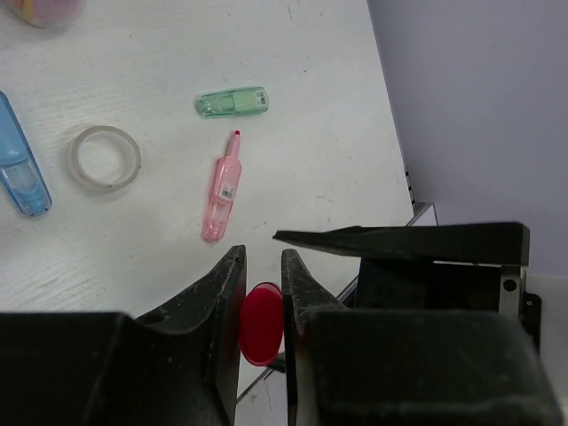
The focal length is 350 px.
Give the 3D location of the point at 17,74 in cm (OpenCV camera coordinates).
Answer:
(-18.2, -9.9, 24.1)

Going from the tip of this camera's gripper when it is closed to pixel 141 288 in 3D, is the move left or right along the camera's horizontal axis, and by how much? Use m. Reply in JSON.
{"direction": "left", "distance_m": 0.114}

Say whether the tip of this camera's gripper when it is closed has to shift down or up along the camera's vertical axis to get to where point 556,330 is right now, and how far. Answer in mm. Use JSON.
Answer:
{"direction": "down", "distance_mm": 38}

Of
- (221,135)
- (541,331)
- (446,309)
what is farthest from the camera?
(221,135)

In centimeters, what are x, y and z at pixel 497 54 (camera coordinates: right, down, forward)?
(32.2, -23.7, 50.4)

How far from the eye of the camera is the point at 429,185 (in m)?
0.667

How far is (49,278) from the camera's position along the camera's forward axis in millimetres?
256

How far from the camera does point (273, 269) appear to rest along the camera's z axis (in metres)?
0.412

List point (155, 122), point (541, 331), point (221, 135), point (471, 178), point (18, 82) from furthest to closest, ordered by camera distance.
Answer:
point (471, 178) > point (221, 135) > point (155, 122) > point (18, 82) > point (541, 331)

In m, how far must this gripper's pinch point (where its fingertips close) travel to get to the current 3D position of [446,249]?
0.094

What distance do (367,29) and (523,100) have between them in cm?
25.5

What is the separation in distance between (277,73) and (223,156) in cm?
13.1

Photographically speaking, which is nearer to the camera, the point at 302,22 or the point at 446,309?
the point at 446,309

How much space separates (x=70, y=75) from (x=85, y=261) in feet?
0.470

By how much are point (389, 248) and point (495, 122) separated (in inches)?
19.35

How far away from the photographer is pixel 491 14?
1.600ft

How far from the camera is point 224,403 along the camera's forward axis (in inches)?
2.81

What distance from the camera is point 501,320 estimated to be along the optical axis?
0.120 ft

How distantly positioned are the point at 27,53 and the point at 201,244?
20.3 cm

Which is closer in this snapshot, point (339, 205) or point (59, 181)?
point (59, 181)

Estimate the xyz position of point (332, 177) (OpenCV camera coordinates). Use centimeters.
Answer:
(7.6, -5.4, 48.4)

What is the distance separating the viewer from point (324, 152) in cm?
47.1

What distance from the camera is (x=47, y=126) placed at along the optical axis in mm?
254

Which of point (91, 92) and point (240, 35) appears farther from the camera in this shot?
point (240, 35)

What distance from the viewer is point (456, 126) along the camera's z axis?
58.6 cm

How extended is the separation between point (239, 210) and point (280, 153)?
91 mm

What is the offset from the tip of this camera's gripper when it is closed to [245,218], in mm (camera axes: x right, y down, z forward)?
(-30, -14, 232)
